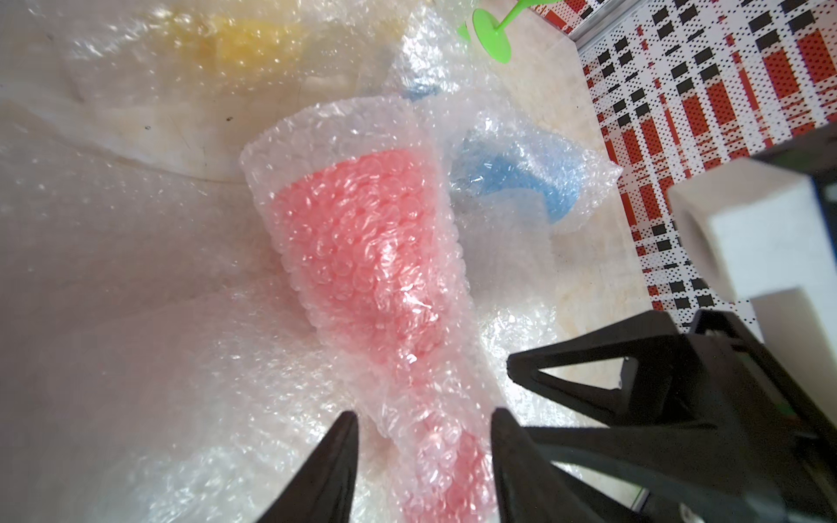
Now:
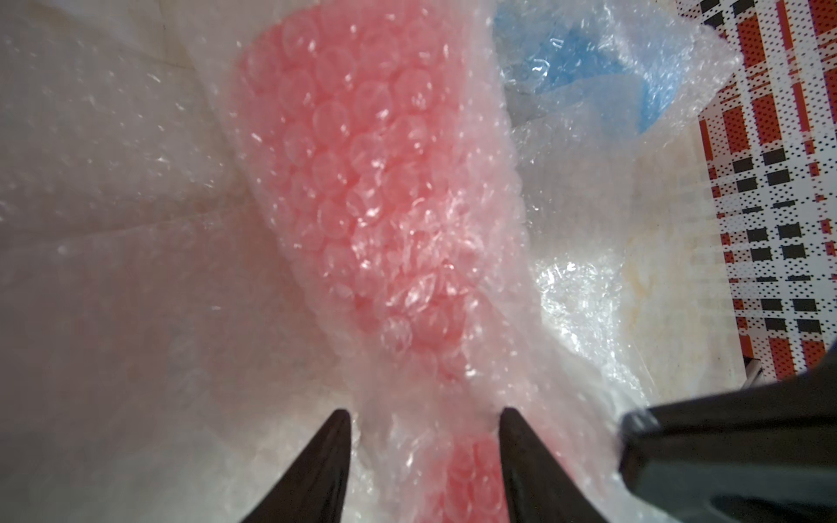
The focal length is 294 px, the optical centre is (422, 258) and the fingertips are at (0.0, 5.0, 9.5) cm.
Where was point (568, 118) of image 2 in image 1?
[499, 213]
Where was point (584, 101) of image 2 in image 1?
[510, 202]
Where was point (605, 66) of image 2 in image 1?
[524, 179]
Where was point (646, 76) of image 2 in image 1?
[555, 184]
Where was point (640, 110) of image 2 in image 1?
[549, 210]
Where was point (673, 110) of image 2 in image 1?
[580, 203]
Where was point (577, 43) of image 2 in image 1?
[502, 166]
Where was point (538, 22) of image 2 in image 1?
[472, 156]
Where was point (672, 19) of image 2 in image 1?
[568, 146]
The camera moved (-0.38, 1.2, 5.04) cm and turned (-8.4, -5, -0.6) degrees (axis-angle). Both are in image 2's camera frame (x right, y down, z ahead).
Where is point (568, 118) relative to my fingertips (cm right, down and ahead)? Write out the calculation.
Match in image 1: (499, 213)
Lens distortion: small, but non-square pixels can throw off triangulation
Estimated depth ≈ 20.1 cm
Right of the camera ≈ 9.9 cm
Down from the camera ≈ -9.0 cm
From the fingertips = (right, down, depth) − fingertips = (9.9, -9.0, 20.1) − (0.0, 5.0, 9.5) = (9.9, -14.0, 10.6) cm
Between the fingers? no
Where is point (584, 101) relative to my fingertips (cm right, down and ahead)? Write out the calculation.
Match in image 1: (510, 202)
Lens distortion: small, but non-square pixels can throw off triangulation
Estimated depth ≈ 19.4 cm
Right of the camera ≈ 10.7 cm
Down from the camera ≈ -9.7 cm
From the fingertips = (right, down, depth) − fingertips = (10.7, -9.7, 19.4) − (0.0, 5.0, 9.5) = (10.7, -14.7, 9.9) cm
Between the fingers? no
